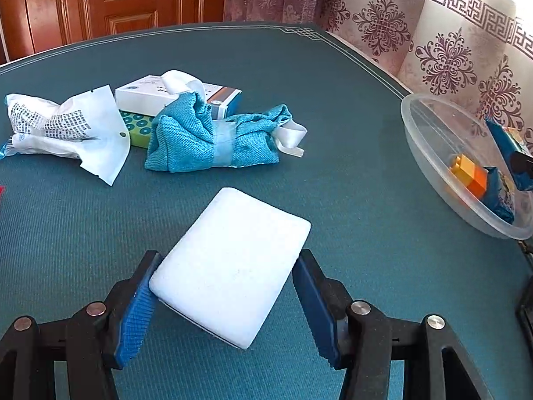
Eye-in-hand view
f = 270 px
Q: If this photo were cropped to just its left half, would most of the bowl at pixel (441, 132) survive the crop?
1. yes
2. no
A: 2
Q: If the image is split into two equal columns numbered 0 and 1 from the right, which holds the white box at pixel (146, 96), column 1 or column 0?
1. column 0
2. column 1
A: 2
